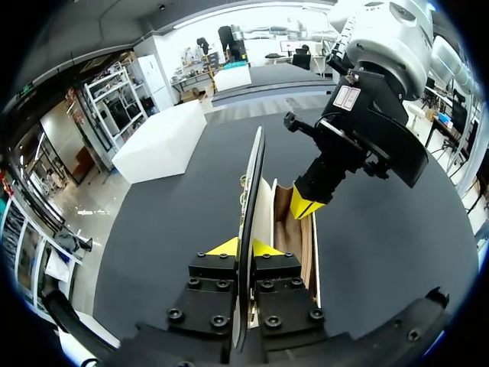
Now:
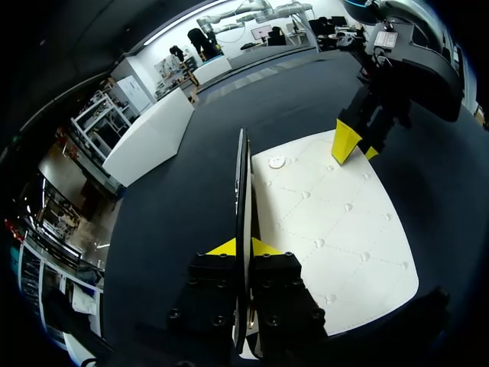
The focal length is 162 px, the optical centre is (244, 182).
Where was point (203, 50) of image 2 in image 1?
[229, 49]
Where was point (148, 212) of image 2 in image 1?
[153, 222]
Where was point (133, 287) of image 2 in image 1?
[133, 281]
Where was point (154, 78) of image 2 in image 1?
[175, 63]
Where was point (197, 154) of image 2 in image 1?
[203, 183]
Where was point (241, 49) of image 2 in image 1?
[265, 57]
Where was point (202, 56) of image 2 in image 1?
[226, 55]
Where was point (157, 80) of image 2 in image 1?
[176, 66]
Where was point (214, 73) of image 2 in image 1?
[233, 82]
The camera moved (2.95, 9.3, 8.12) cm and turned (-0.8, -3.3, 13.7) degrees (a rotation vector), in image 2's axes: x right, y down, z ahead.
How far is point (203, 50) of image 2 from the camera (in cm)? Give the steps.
In image 1: (229, 49)
Lens distortion: too large to triangulate
Depth by eye: about 312.3 cm
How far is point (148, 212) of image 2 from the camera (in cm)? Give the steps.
In image 1: (153, 222)
Lens distortion: too large to triangulate
Depth by eye: about 35.0 cm
